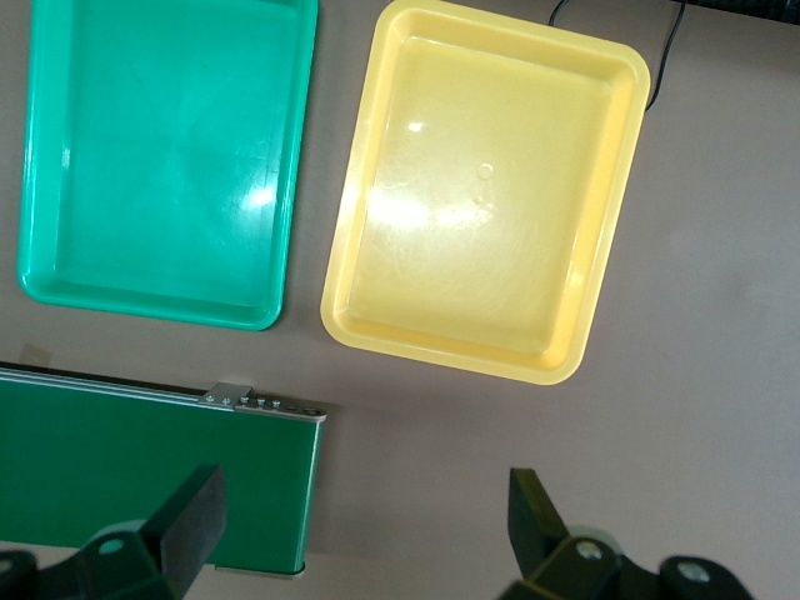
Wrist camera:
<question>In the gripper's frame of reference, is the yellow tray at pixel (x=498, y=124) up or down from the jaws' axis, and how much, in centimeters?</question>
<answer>Up by 19.9 cm.</answer>
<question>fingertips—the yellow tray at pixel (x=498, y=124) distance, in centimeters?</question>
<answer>About 41.0 cm.</answer>
